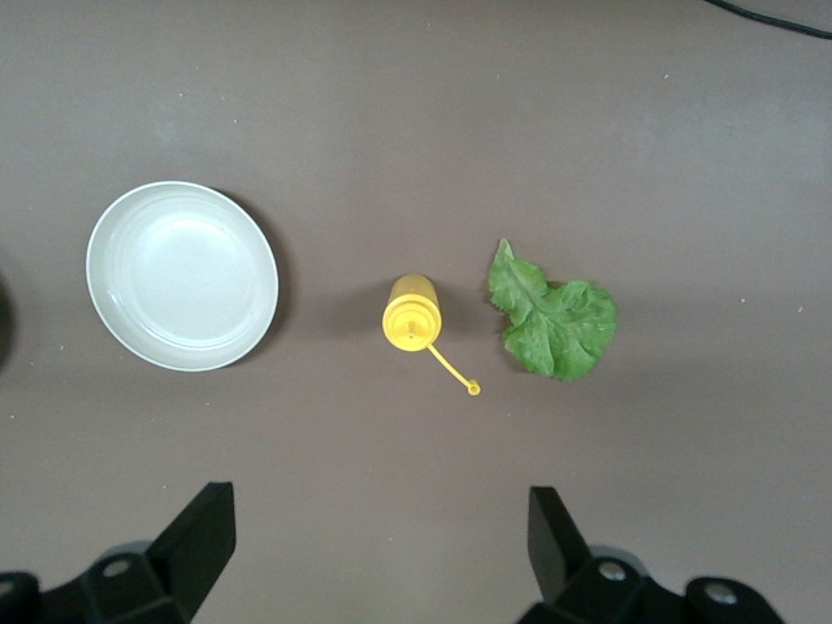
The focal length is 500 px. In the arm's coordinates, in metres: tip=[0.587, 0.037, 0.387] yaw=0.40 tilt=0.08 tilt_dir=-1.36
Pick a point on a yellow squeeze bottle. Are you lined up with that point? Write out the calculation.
Yellow squeeze bottle: pixel (411, 321)
Going straight down, the gripper lands at: (406, 332)
Gap right in the picture ≈ 0.004 m
Gap up in the picture ≈ 0.008 m
Picture right, in the arm's axes = (cos(yaw), sin(yaw)) = (cos(0.40), sin(0.40)) = (0.921, 0.389)
Picture up, in the arm's axes = (-sin(yaw), cos(yaw)) = (-0.389, 0.921)
Move = gap right × picture right + gap up × picture up = 0.004 × (0.921, 0.389) + 0.008 × (-0.389, 0.921) = (0.001, 0.009) m
Goal = tip + move = (0.587, 0.037) + (0.001, 0.009) = (0.588, 0.046) m
Distance to move = √(0.001² + 0.009²) = 0.009 m
Lined up (within 0.02 m)? 0.009 < 0.02, so yes
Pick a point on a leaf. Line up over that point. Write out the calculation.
Leaf: pixel (559, 334)
Going straight down, the gripper lands at: (406, 332)
Gap right in the picture ≈ 0.160 m
Gap up in the picture ≈ -0.038 m
Picture right, in the arm's axes = (cos(yaw), sin(yaw)) = (cos(0.40), sin(0.40)) = (0.921, 0.389)
Picture up, in the arm's axes = (-sin(yaw), cos(yaw)) = (-0.389, 0.921)
Move = gap right × picture right + gap up × picture up = 0.160 × (0.921, 0.389) + (-0.038) × (-0.389, 0.921) = (0.162, 0.027) m
Goal = tip + move = (0.587, 0.037) + (0.162, 0.027) = (0.749, 0.064) m
Distance to move = √(0.162² + 0.027²) = 0.164 m
Lined up to begin with (within 0.02 m)? 0.164 ≥ 0.02, so no
